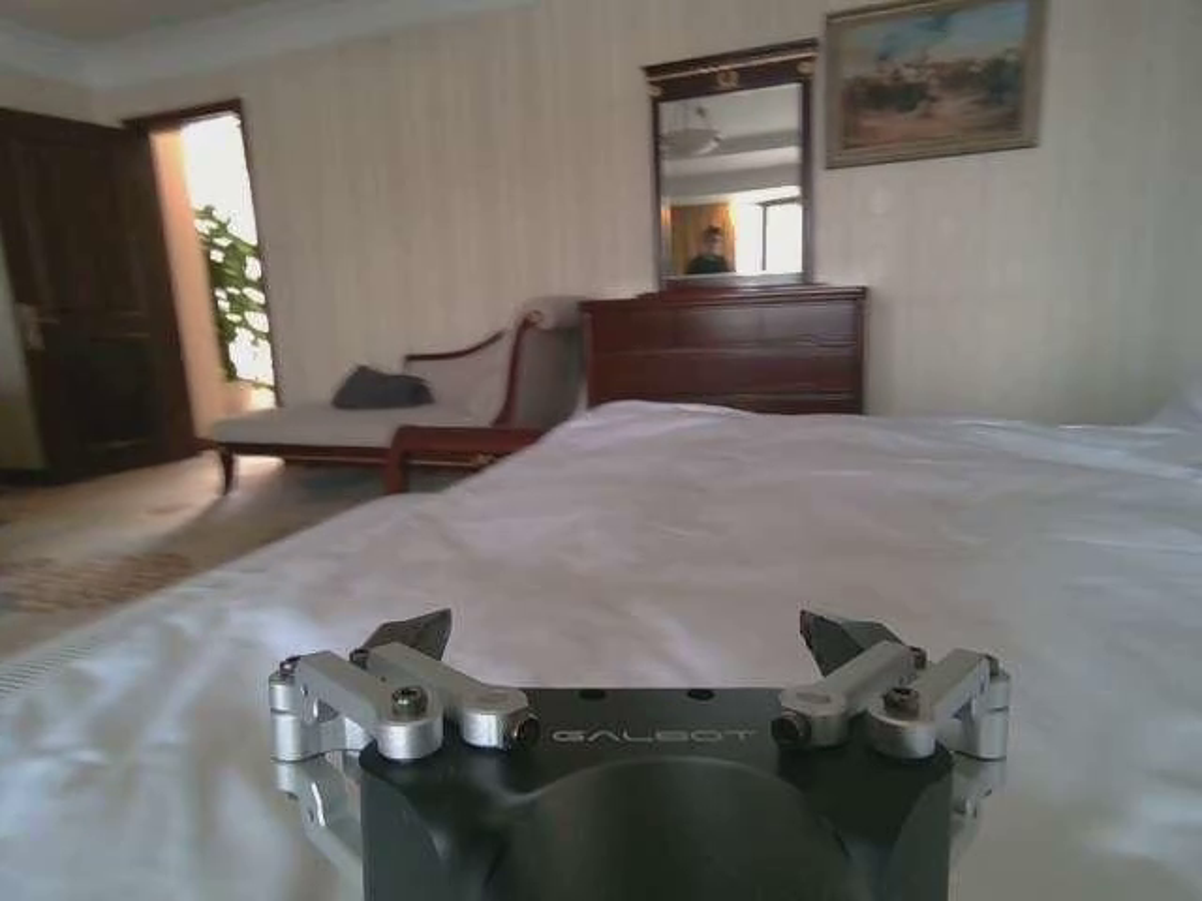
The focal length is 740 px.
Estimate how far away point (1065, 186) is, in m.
2.851
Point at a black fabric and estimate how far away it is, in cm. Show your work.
Pixel: (369, 389)
Endpoints: (339, 387), (427, 387)
Span in pixels = 427 − 339 = 88 px
Real span ≈ 44.5 cm
Depth = focal length × real span / span in pixels = 740 × 44.5 / 88 = 374.2 cm
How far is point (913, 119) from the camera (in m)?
2.965
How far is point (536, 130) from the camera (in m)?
3.508
